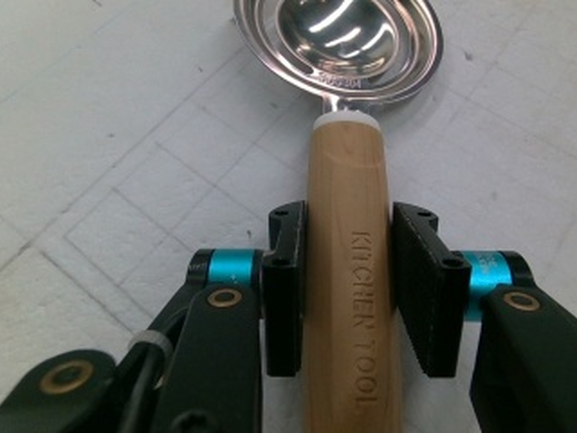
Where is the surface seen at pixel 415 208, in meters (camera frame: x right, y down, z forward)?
(0.030, -0.002, 0.091)

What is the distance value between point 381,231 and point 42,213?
101 mm

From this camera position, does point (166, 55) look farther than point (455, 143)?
Yes

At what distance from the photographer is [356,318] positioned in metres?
0.078

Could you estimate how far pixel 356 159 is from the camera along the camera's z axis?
0.303 ft

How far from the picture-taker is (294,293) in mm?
70

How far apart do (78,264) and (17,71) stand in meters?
0.082

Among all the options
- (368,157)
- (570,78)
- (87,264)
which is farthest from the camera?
(570,78)

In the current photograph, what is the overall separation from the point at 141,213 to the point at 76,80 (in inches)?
2.42

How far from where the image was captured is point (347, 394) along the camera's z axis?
74 millimetres

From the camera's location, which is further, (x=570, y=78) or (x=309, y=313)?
(x=570, y=78)

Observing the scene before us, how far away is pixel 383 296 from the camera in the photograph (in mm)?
80

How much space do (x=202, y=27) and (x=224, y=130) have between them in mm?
50

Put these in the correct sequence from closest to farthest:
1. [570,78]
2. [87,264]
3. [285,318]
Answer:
[285,318] < [87,264] < [570,78]

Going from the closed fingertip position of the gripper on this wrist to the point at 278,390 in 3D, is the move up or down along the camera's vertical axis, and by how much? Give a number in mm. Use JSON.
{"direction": "down", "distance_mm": 36}

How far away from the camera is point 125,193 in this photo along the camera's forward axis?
0.124 m

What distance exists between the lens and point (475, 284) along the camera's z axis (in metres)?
0.069

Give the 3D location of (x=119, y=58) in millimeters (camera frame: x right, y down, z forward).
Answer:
(-62, -58, 147)

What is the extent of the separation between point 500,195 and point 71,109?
5.73 inches

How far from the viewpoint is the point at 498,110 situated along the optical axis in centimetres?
13.2

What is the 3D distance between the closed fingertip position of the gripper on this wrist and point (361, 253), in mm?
30

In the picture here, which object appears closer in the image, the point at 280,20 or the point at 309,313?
the point at 309,313

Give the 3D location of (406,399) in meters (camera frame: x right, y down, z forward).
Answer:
(0.030, 0.046, 0.097)

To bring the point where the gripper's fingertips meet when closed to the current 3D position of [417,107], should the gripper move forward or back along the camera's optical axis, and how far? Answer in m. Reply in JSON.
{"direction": "forward", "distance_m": 0.019}

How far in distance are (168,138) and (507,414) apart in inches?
4.66

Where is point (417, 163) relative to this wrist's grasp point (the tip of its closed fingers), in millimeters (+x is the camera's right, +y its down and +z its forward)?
(25, -25, 12)

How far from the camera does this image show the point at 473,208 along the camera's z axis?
0.117 meters
